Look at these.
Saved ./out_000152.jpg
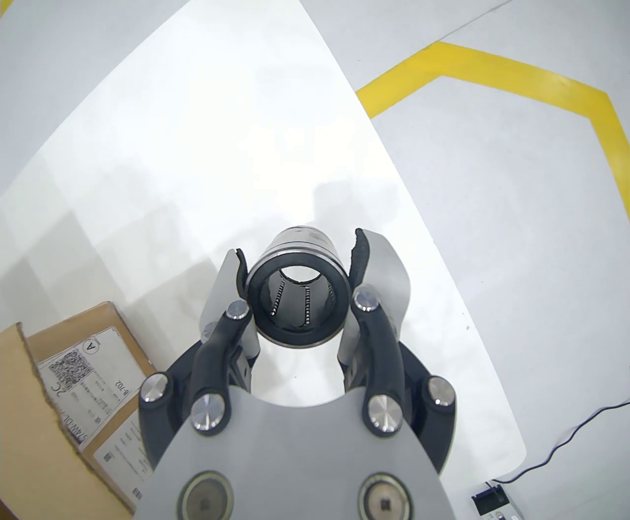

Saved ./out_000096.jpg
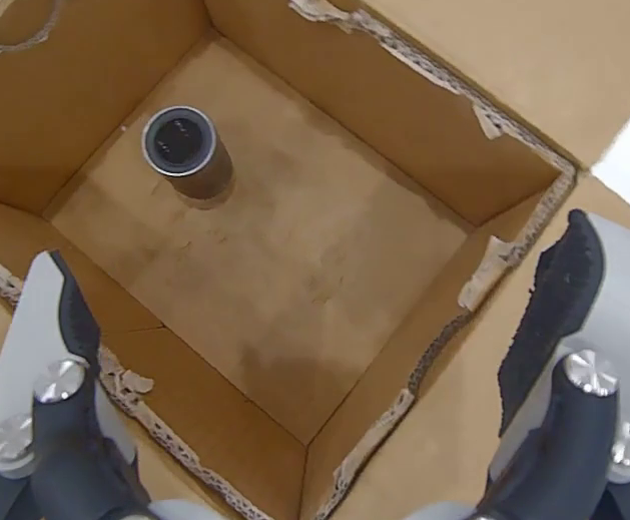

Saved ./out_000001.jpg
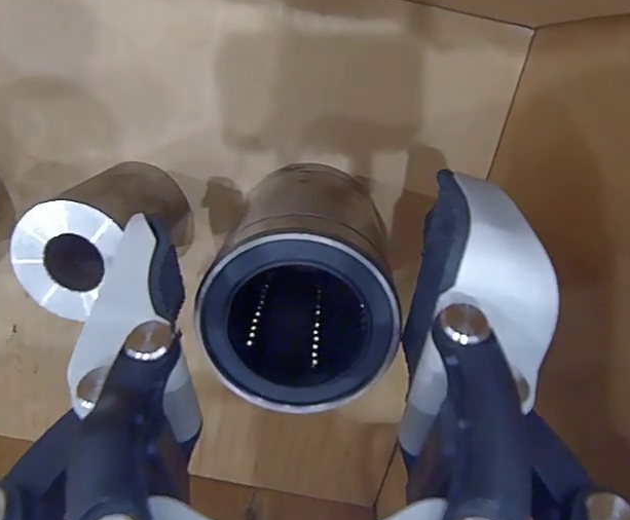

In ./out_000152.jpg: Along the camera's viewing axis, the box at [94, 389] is 199 mm out.
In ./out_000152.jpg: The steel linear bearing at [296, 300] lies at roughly 129 mm from the camera.
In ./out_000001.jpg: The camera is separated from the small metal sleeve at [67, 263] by 145 mm.
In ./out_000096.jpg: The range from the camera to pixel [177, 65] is 405 mm.
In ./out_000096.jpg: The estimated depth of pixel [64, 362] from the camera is 90 mm.
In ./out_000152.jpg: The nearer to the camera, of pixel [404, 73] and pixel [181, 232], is pixel [181, 232].
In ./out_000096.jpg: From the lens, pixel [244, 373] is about 374 mm away.
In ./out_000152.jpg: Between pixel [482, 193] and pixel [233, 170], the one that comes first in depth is pixel [233, 170].
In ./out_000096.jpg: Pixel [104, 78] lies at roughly 347 mm from the camera.
